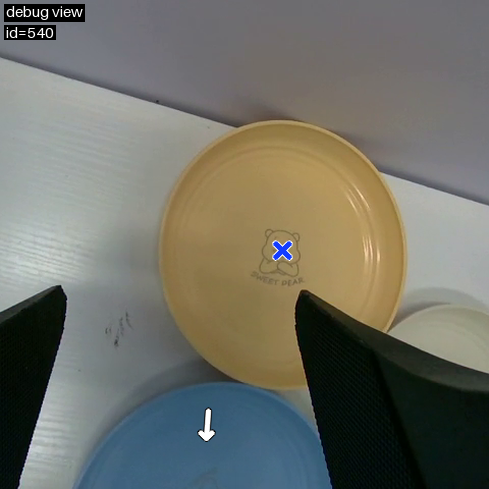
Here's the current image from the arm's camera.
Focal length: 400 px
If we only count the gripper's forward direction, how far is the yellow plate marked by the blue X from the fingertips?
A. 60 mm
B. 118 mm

B

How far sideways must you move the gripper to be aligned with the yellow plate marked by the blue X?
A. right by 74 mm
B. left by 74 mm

A

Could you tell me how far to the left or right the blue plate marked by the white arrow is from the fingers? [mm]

right by 15 mm

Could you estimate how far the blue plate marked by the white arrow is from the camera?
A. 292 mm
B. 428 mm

A

